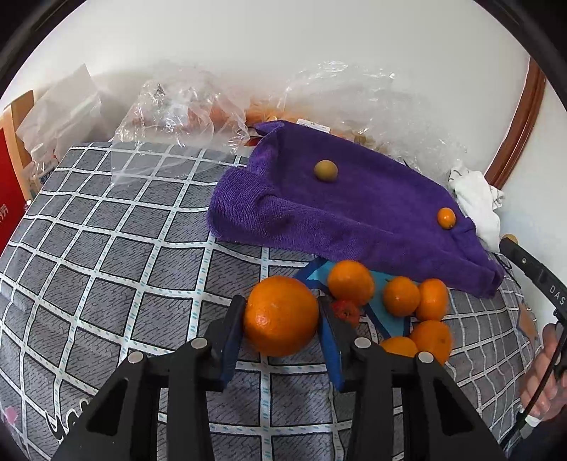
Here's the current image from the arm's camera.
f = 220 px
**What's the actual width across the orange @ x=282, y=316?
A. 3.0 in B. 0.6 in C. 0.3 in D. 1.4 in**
D

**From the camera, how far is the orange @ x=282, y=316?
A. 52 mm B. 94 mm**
B

